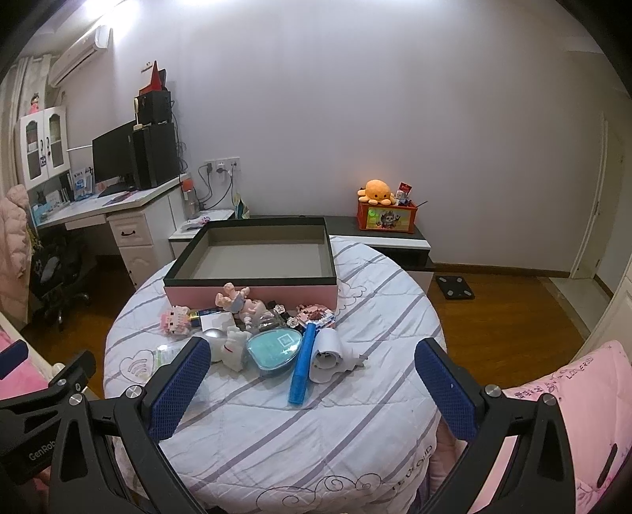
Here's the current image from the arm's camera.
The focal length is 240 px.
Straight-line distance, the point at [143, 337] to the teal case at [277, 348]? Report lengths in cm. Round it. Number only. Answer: 22
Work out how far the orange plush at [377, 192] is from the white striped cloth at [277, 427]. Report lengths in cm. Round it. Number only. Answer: 123
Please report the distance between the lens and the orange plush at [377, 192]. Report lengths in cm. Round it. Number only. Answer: 123
